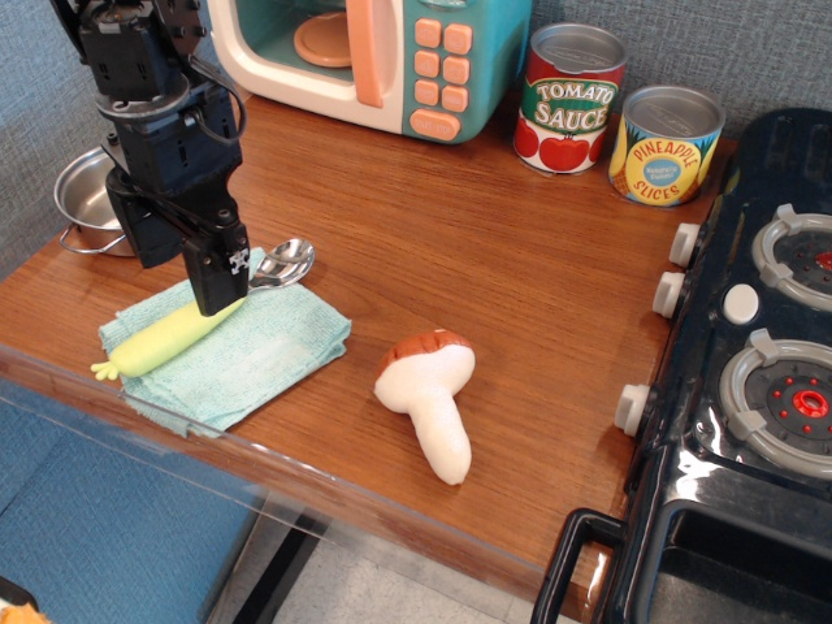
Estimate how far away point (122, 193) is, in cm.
39.4
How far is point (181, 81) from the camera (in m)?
0.346
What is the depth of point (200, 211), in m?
0.355
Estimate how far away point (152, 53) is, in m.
0.318
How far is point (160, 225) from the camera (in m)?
0.421
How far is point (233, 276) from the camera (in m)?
0.396
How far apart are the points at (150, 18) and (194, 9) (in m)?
0.028
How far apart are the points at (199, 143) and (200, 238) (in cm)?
4.3
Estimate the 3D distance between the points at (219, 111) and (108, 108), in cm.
4.9
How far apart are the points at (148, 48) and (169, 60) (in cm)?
1.6
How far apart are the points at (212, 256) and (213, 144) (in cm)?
5.2
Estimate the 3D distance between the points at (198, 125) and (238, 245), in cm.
5.6
